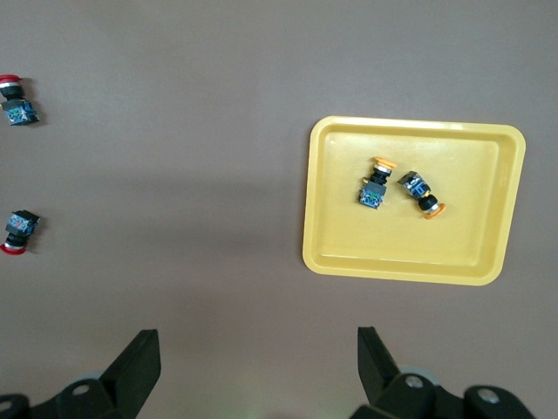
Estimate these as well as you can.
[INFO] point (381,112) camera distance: 21.4 inches
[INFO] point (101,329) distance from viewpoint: 26.4 inches
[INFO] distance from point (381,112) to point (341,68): 3.7 inches
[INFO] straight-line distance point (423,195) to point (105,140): 21.5 inches
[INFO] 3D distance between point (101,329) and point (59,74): 19.0 inches
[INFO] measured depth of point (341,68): 21.0 inches
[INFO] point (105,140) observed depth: 23.2 inches
